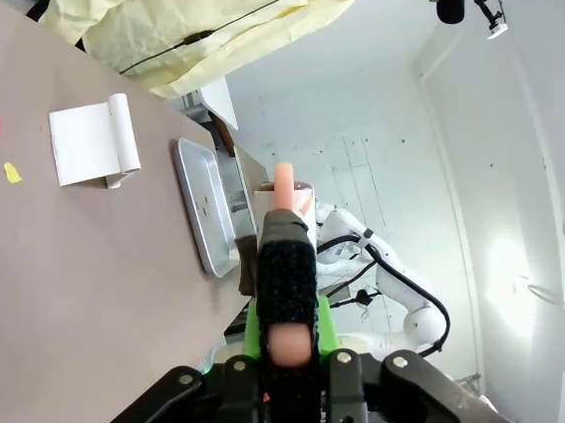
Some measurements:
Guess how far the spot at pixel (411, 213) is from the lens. 3.77 m
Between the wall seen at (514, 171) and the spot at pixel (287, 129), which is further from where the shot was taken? the spot at pixel (287, 129)
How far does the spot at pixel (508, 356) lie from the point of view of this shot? 2.73 m
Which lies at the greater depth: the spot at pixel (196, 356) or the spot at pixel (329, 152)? the spot at pixel (329, 152)
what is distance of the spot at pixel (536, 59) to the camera 1.68 m
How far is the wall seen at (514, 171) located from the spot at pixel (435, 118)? 1.54 m
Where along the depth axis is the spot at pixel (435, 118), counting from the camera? 3.67 m
